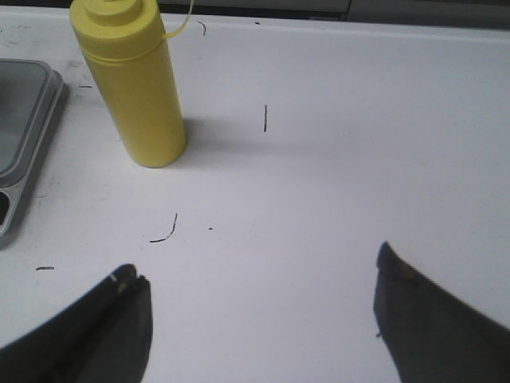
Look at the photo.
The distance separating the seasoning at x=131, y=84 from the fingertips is 0.23 m.
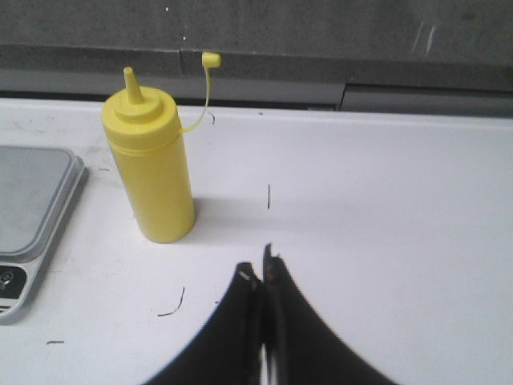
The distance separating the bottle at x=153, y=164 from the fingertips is 0.24 m.
